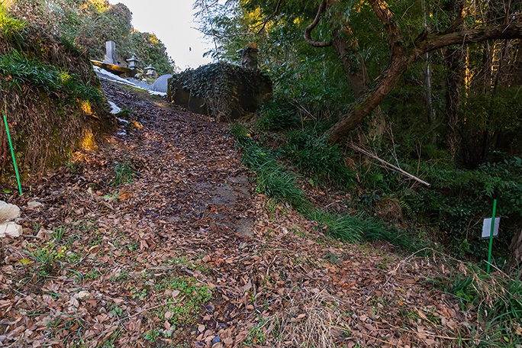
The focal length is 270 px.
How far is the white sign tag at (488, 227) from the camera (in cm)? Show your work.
Endpoints: (489, 217), (489, 237)
True size ≈ 22.0 cm
Size in pixels = 237 - 217 = 20 px
Depth = focal length * true size / size in pixels = 270 * 22.0 / 20 = 297.0 cm
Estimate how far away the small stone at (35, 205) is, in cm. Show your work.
Endpoints: (27, 207), (43, 204)
True size ≈ 16.5 cm
Size in pixels = sqrt((43 - 27)^2 + (207 - 204)^2) = 16 px
Depth = focal length * true size / size in pixels = 270 * 16.5 / 16 = 278.4 cm
